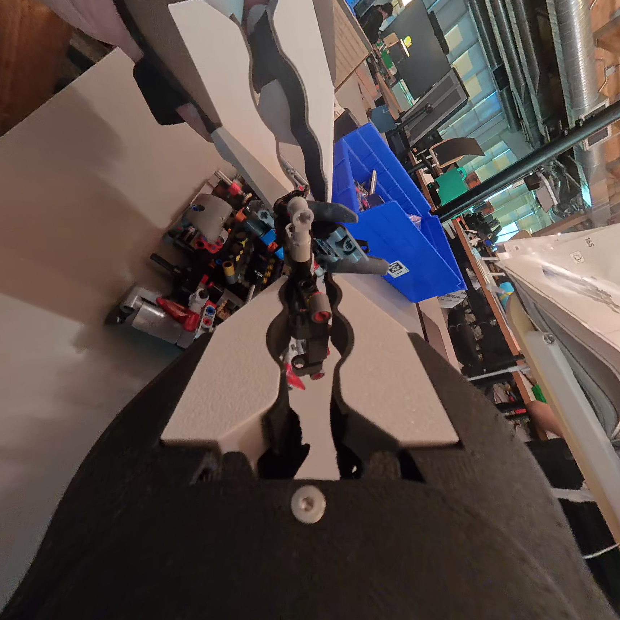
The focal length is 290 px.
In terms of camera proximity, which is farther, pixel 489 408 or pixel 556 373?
pixel 556 373

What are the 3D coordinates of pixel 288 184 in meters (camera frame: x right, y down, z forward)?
(-0.011, -0.065, 0.146)

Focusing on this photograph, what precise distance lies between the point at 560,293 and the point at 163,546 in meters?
0.435

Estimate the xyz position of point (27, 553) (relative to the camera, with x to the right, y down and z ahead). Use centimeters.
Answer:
(-10.7, 9.1, 11.3)

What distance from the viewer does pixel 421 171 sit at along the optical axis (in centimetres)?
261.7

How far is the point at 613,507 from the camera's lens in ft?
0.933

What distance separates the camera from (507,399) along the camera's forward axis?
3466mm

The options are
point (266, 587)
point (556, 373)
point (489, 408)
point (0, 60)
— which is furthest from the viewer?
point (0, 60)

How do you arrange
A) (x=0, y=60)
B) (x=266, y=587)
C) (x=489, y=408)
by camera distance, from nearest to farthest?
(x=266, y=587)
(x=489, y=408)
(x=0, y=60)

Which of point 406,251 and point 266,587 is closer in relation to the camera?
point 266,587

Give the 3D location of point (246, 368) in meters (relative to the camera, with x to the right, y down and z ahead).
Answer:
(-0.018, 0.016, 0.081)

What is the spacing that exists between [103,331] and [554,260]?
0.495 metres

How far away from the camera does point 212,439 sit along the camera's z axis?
0.210 ft

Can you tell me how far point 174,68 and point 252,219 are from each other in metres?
0.104

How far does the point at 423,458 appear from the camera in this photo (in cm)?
6.1

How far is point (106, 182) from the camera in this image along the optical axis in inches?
7.66

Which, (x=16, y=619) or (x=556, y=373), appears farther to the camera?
(x=556, y=373)

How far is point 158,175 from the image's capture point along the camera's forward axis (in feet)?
0.755

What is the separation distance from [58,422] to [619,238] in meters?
0.606

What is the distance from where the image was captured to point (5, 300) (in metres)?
0.135

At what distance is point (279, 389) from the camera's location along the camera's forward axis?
75 millimetres

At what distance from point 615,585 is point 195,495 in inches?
53.08

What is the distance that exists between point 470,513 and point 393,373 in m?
0.035
